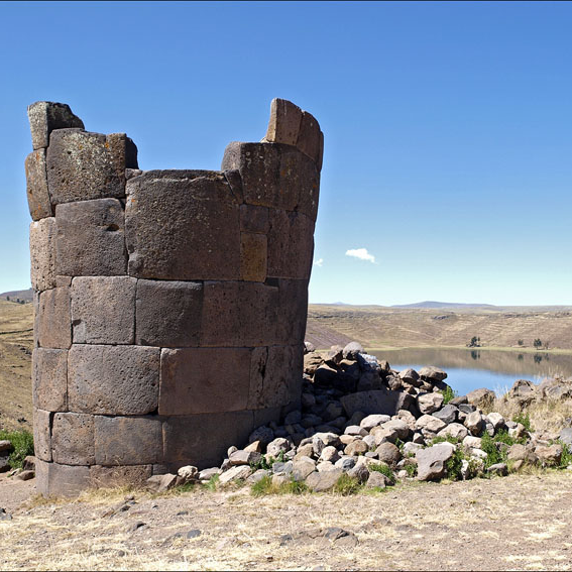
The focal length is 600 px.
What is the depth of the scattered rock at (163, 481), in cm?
679.7
